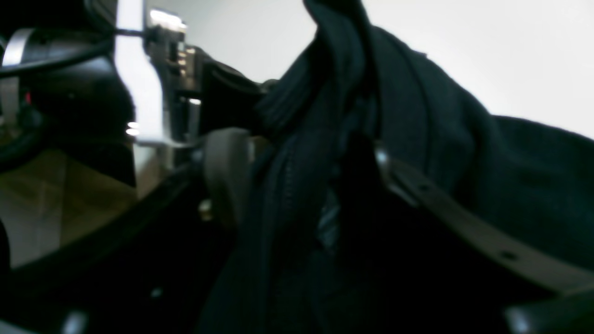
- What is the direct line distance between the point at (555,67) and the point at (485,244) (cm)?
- 18.7 cm
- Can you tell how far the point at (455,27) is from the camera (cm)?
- 19.8 cm
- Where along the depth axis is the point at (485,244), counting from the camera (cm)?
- 5.5 cm
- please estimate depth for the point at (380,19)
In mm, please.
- 223 mm
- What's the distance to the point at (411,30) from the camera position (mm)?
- 209 mm
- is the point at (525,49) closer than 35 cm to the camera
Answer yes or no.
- yes
